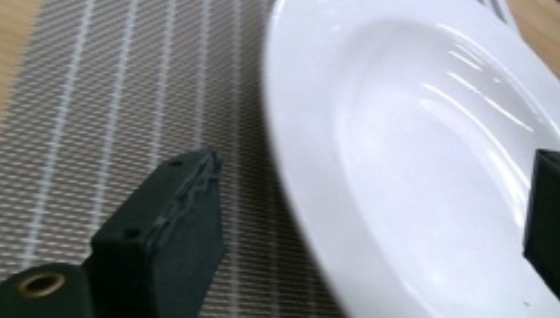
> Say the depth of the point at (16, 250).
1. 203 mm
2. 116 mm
2
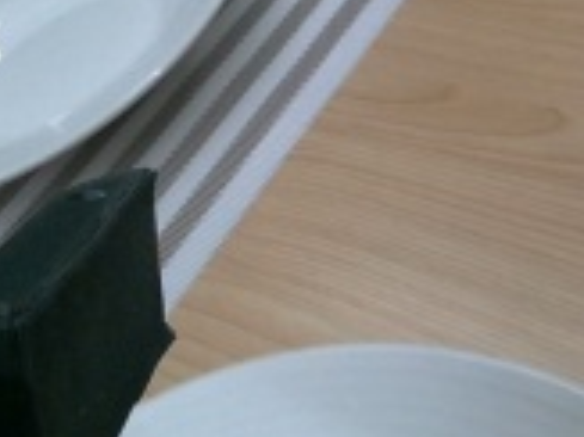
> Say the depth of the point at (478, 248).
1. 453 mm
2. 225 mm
2
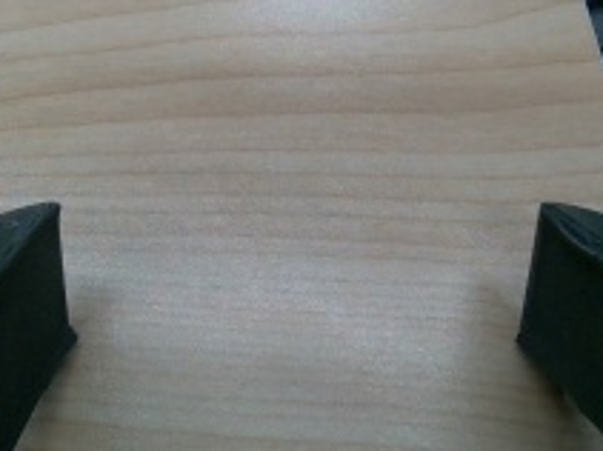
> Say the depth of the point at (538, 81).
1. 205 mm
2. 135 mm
2
